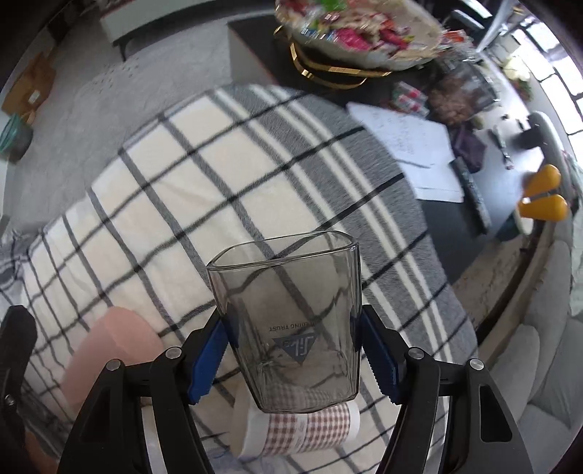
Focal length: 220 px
Give the pixel coordinates of a plaid blanket.
column 204, row 175
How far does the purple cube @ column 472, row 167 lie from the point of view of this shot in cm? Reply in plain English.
I can't see the purple cube here.
